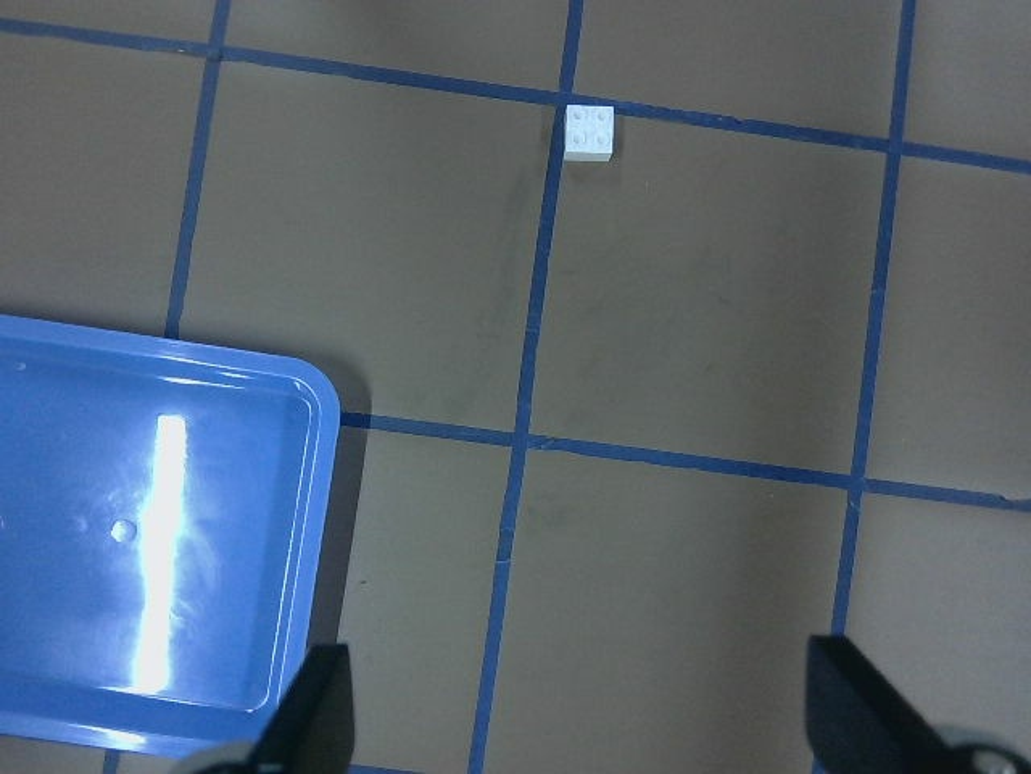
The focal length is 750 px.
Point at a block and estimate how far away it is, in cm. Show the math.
Location: (588, 121)
Opposite edges: (588, 105), (588, 160)
Apparent span = 160 − 105 = 55 px
Physical span ≈ 3.6 cm
Distance from the camera = focal length × physical span / apparent span = 750 × 3.6 / 55 = 49.1 cm
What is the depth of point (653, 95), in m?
0.525
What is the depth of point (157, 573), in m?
0.508
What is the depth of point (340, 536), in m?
0.514
